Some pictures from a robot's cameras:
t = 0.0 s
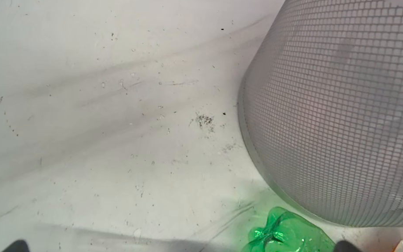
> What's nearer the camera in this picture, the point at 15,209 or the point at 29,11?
point at 15,209
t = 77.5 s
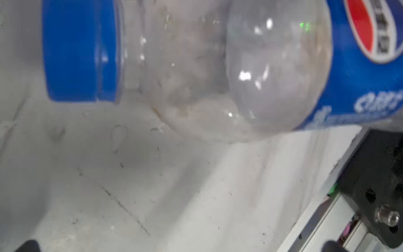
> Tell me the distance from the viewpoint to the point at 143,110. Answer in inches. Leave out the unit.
4.7
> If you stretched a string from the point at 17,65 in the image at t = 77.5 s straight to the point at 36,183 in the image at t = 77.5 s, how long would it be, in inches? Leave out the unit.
1.6
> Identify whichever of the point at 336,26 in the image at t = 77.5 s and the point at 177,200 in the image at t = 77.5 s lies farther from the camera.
point at 177,200 in the image at t = 77.5 s
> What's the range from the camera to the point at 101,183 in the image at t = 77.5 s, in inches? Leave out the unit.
4.7
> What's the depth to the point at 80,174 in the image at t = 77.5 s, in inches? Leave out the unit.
4.5
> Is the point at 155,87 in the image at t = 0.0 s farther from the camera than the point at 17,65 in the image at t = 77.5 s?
yes
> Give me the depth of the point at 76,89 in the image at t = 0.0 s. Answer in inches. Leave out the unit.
11.7
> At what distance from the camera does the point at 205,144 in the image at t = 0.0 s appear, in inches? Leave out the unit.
12.3
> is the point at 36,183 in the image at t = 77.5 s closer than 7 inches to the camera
yes
